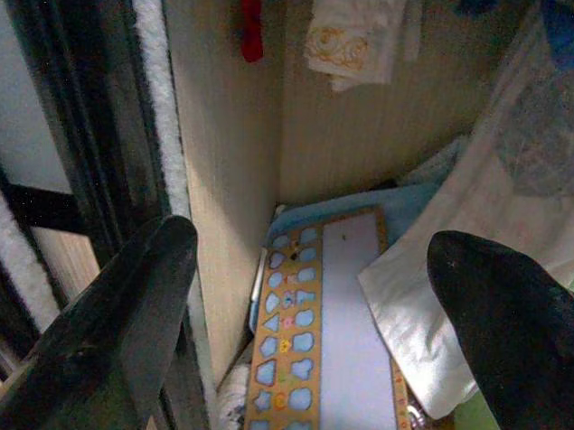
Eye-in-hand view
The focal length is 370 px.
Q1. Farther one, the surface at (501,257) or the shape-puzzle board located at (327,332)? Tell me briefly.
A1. The shape-puzzle board located at (327,332).

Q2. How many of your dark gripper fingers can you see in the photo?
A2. I can see two dark gripper fingers, one on each side.

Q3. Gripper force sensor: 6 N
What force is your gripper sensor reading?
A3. My gripper force sensor reads 6 N.

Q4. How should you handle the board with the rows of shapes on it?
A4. I should grip it firmly by an edge and slide it out slowly, so the cloth beside it doesn't snag.

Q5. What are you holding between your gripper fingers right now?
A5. I'm not holding anything; my fingers are open and apart.

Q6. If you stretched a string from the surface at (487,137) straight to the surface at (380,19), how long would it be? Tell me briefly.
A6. My estimate is 17.6 cm.

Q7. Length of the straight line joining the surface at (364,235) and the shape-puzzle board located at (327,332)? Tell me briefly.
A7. About 16.7 cm apart.

